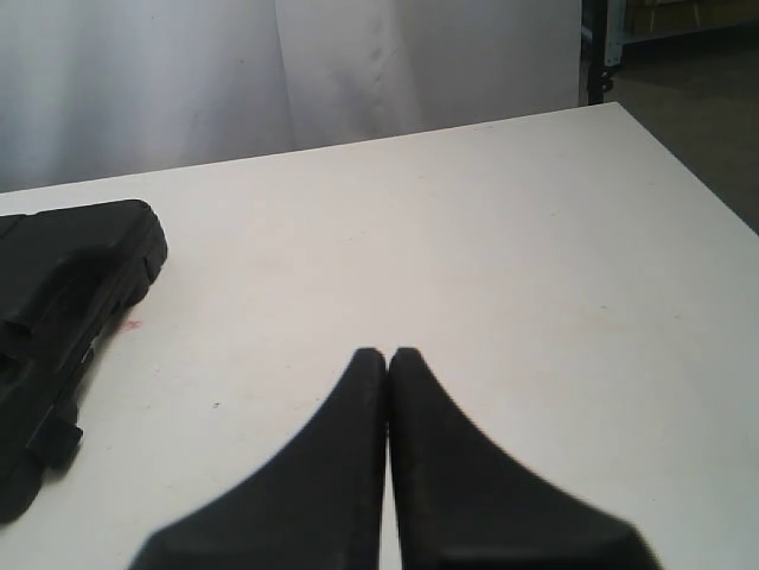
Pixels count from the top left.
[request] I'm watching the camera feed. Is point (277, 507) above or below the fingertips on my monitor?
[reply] below
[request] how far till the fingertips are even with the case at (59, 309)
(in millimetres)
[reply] 282
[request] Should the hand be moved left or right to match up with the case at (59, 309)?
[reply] left
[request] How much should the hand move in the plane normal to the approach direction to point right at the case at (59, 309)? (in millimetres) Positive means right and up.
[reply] -224, -104
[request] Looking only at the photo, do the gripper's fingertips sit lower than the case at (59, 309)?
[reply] yes
